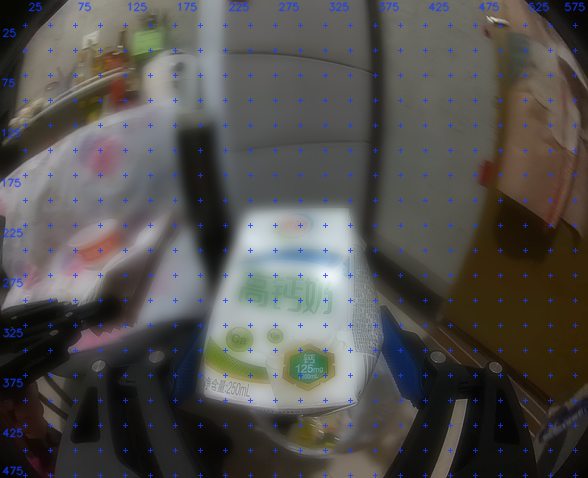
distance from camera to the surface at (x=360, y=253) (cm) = 11
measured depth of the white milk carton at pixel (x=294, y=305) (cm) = 10
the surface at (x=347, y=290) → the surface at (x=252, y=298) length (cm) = 4
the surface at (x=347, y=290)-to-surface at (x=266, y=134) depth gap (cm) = 42
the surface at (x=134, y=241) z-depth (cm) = 48
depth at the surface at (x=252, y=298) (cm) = 10
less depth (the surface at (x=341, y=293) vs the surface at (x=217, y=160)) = surface at (x=341, y=293)
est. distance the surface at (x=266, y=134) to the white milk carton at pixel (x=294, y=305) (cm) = 53
